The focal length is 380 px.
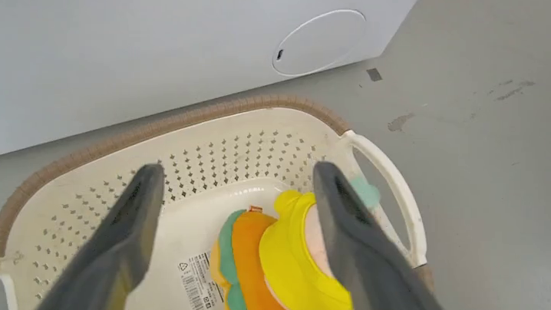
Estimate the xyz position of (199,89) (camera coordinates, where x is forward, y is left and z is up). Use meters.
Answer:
(0.451, 0.091, 0.079)

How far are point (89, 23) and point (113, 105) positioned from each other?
12.0cm

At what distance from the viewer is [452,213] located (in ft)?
1.649

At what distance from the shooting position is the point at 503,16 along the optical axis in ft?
2.147

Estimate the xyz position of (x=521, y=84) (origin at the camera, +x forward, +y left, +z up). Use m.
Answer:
(0.606, -0.379, 0.108)

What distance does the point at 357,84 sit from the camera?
56.3 centimetres

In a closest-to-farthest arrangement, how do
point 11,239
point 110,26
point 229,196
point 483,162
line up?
point 11,239
point 110,26
point 229,196
point 483,162

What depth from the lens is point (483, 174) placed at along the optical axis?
533mm

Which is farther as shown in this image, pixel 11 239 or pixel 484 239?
pixel 484 239

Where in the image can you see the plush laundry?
(270, 278)

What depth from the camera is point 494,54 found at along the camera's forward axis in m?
0.622

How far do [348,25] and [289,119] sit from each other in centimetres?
16.1

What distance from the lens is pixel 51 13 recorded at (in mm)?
290

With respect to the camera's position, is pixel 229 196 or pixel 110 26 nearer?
pixel 110 26

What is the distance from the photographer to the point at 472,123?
56.4 centimetres

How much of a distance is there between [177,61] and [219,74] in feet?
0.197

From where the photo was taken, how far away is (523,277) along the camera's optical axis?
0.474m

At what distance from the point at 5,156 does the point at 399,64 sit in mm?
557

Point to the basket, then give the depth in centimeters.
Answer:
(105, 146), 30.7 centimeters
